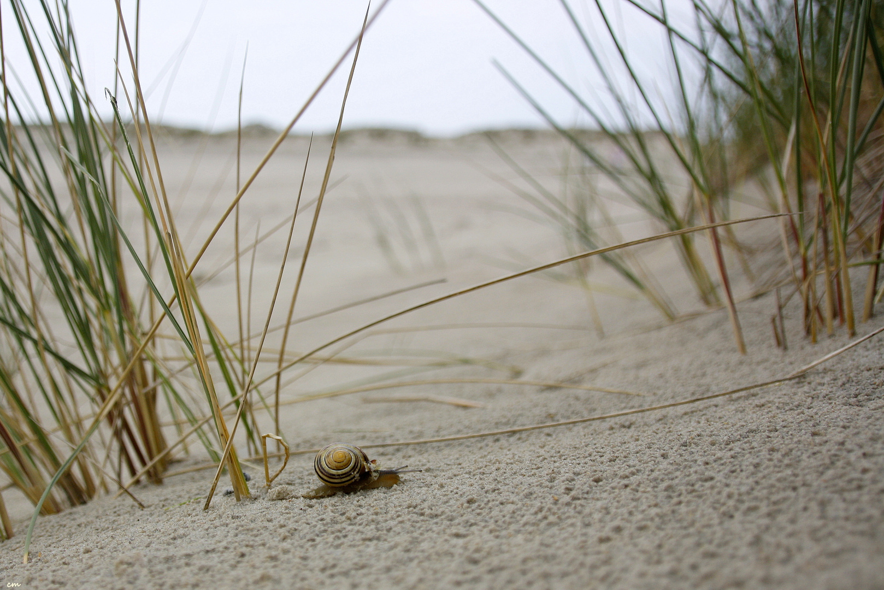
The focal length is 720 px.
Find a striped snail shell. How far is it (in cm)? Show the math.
Position in the image: (341, 464)
Edges: (313, 465), (370, 464)
Size in pixels = √((370 - 313)² + (465 - 464)²) = 57 px
Physical size ≈ 2.1 cm
Distance from the camera = focal length · physical size / size in pixels = 720 · 2.1 / 57 = 26.5 cm
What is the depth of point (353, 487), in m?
0.27
